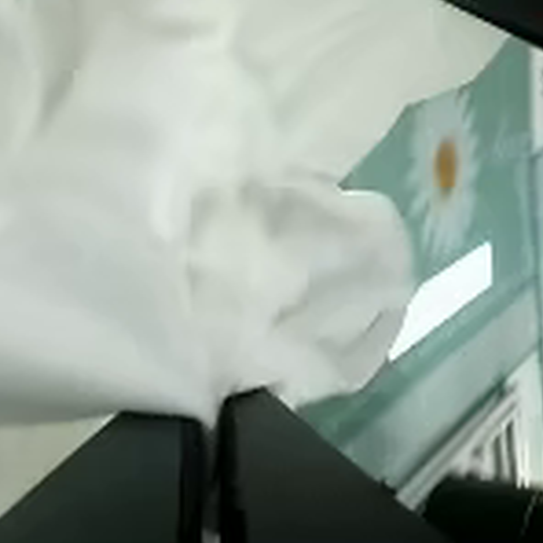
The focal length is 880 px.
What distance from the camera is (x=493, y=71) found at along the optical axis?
0.689 meters

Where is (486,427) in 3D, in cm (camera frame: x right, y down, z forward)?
(16.8, 12.2, 70.3)

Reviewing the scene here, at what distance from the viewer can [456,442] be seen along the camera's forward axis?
0.659 m

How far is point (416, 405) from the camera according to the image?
0.606 meters

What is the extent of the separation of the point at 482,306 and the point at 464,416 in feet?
0.282

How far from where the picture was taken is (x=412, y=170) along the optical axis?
587mm

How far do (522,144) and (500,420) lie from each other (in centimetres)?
22.7

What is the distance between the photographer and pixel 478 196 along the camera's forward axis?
26.51 inches

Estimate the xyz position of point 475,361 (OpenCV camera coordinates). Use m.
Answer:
(0.155, 0.068, 0.682)

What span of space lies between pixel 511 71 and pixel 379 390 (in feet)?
1.010

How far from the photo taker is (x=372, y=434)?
1.840ft

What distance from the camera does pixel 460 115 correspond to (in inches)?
25.32

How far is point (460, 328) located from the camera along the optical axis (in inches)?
25.86

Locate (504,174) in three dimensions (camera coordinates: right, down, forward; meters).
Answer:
(0.185, -0.078, 0.713)

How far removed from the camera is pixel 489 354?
0.703 meters
